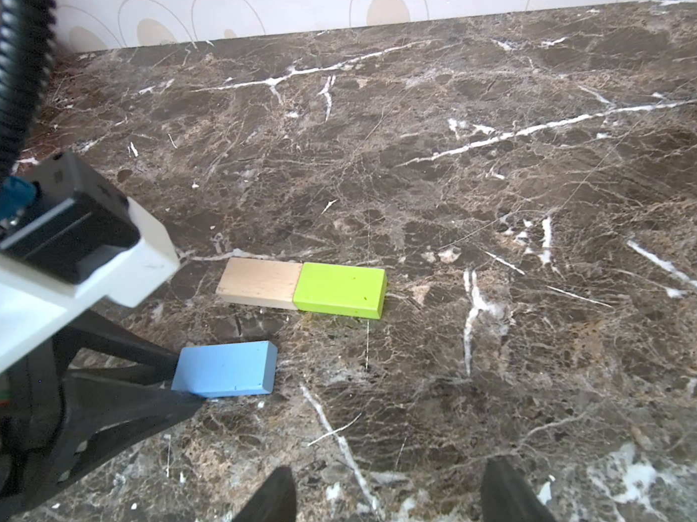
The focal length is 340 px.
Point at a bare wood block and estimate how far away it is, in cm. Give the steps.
Pixel: (258, 282)
Edge pixels: (256, 305), (261, 260)
Size in pixels = √((261 - 256)² + (305 - 260)²) = 45 px
Real size ≈ 3.2 cm
Depth = focal length · real size / size in pixels = 340 · 3.2 / 45 = 24.2 cm
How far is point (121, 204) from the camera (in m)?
0.127
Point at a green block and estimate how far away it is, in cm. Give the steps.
Pixel: (334, 288)
Edge pixels: (297, 284), (384, 294)
Size in pixels = √((384 - 297)² + (294 - 284)²) = 88 px
Real size ≈ 6.1 cm
Depth = focal length · real size / size in pixels = 340 · 6.1 / 88 = 23.6 cm
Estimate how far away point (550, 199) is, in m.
0.260
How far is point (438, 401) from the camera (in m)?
0.203
